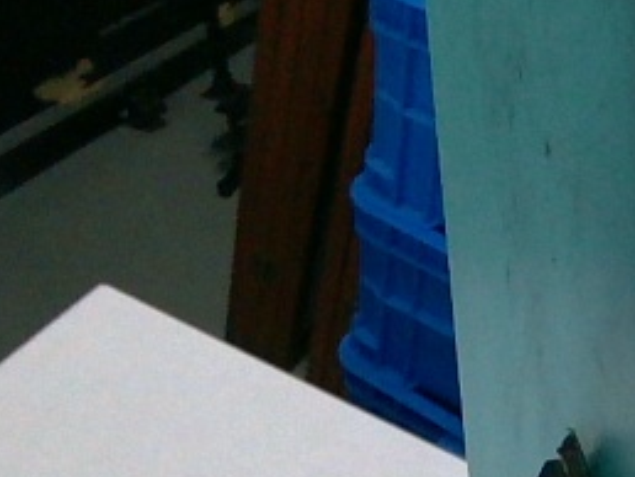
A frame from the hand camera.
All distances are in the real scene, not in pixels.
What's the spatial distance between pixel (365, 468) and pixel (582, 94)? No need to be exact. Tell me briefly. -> Close to 51 cm.
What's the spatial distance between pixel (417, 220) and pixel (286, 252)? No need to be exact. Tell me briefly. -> Close to 64 cm.
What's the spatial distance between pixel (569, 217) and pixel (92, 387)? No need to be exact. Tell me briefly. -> Close to 54 cm.
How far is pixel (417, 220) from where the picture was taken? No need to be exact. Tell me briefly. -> Maybe 66 cm.
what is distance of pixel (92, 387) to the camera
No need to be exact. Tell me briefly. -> It's 60 cm away.
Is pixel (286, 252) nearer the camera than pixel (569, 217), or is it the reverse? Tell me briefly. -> Should be pixel (569, 217).
